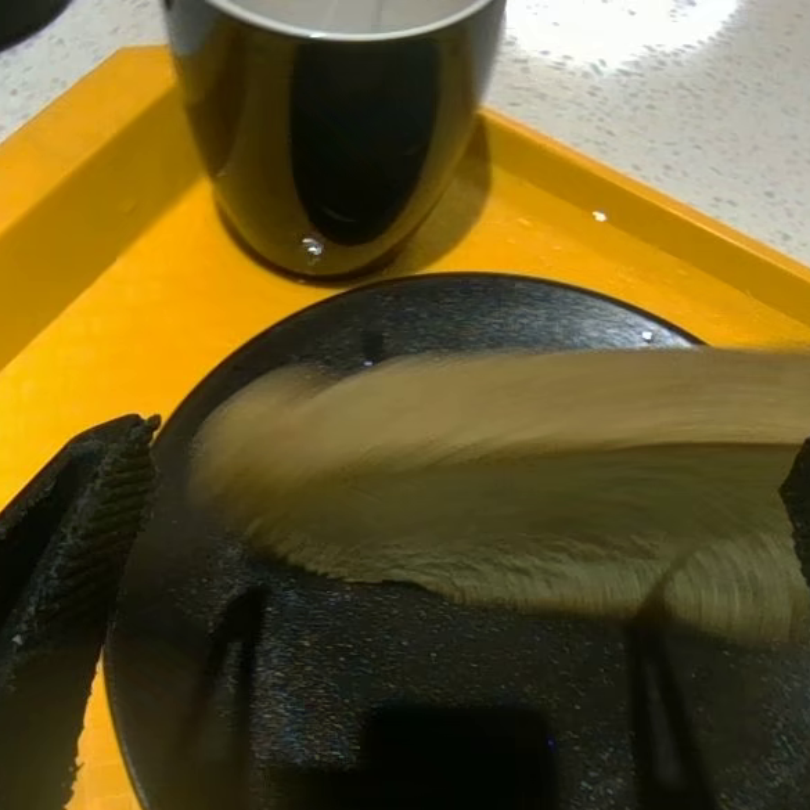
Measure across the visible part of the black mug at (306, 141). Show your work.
True span ≈ 7.6 cm
Endpoints: (194, 141), (468, 141)
Apparent span = 468 - 194 = 274 px
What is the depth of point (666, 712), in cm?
22.5
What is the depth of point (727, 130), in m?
0.339
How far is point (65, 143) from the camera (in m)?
0.267
